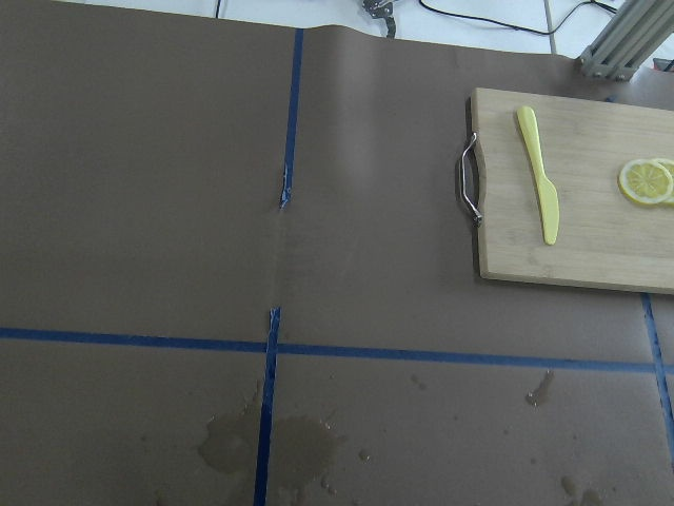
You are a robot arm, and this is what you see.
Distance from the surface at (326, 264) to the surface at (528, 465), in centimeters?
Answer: Approximately 27.1 centimeters.
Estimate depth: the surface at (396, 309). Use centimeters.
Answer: Roughly 49.7 centimeters.
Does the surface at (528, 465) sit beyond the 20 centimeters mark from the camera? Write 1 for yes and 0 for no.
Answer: 1
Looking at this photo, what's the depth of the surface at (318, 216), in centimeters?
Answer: Looks like 52.4 centimeters.
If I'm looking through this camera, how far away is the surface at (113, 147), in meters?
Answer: Approximately 0.525 meters.
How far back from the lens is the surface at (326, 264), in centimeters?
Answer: Around 50.6 centimeters.
